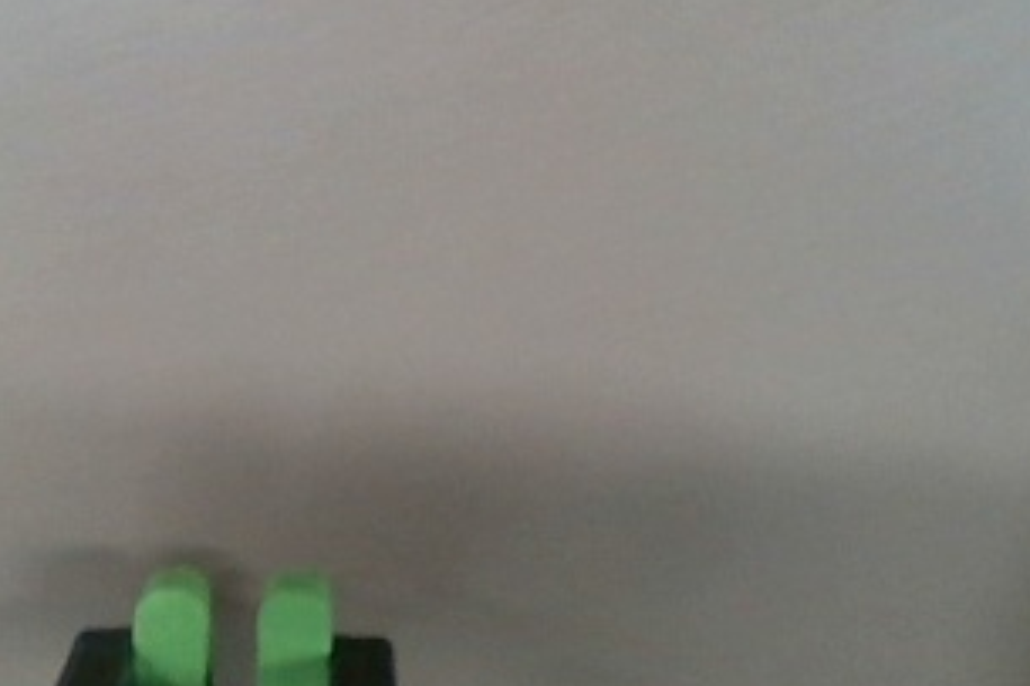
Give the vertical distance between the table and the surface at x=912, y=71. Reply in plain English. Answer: The surface at x=912, y=71 is 0.0 centimeters above the table.
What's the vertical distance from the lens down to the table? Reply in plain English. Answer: The camera is 17.1 centimeters above the table.
